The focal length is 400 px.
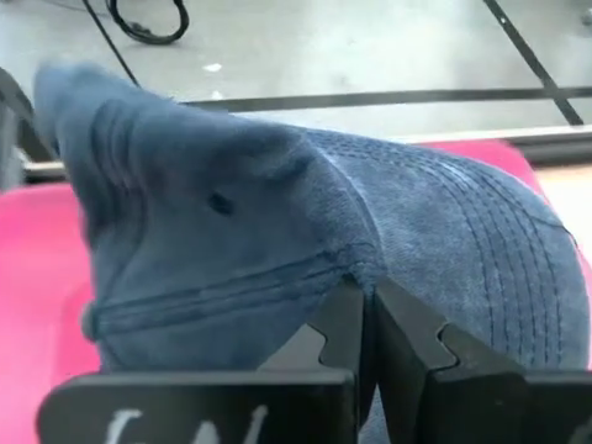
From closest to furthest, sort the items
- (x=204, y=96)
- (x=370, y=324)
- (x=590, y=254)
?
(x=370, y=324) < (x=590, y=254) < (x=204, y=96)

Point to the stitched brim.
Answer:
(487, 233)

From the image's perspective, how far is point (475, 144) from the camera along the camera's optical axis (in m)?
0.203

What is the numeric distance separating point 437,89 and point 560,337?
69.44 inches

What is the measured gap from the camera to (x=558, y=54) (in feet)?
6.175

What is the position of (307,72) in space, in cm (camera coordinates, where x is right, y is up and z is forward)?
(5.2, 62.5, 167.2)

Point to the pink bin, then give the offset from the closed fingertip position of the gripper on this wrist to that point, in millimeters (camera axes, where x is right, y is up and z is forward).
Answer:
[6, 271], offset (-150, -3, 83)

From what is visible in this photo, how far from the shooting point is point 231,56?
170.9 cm

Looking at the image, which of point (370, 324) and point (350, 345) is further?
point (370, 324)

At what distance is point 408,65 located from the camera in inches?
69.00

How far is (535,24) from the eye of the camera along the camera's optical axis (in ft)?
6.630

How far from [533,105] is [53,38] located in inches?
75.46

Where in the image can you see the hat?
(302,209)

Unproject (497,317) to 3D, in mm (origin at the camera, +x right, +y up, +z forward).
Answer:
(57, -27, 108)

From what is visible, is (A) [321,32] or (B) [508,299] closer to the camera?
(B) [508,299]

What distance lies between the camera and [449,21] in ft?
6.460

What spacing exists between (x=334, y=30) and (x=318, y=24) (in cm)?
8.1

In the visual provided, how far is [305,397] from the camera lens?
0.035m

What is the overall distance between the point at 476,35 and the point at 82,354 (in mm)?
2238

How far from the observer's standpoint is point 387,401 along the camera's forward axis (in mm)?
83
